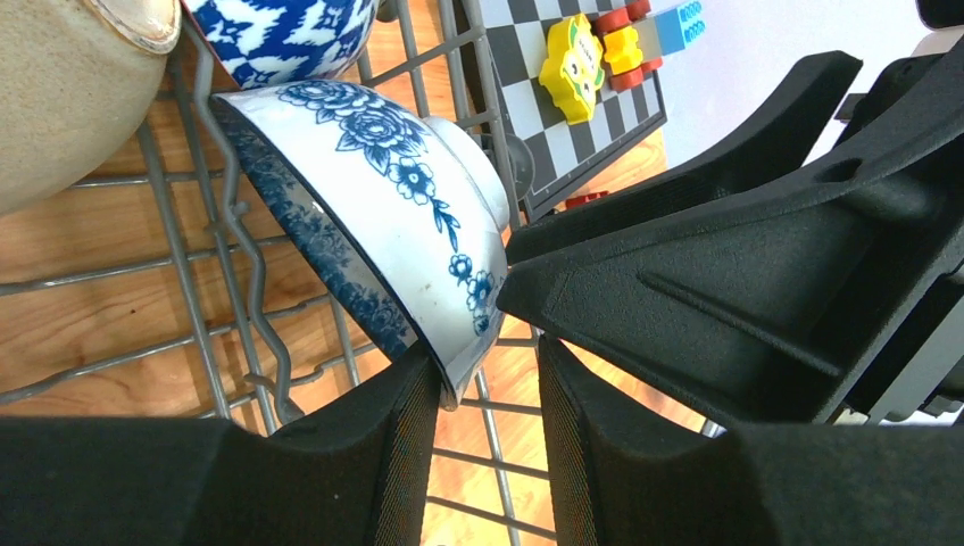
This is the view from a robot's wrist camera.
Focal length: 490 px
The white bowl seen at <376, 179> lies at a distance from the dish rack seen at <269, 398> of about 12.8 cm.
Edge to edge, the white bowl seen at <376, 179> spans 8.4 cm.
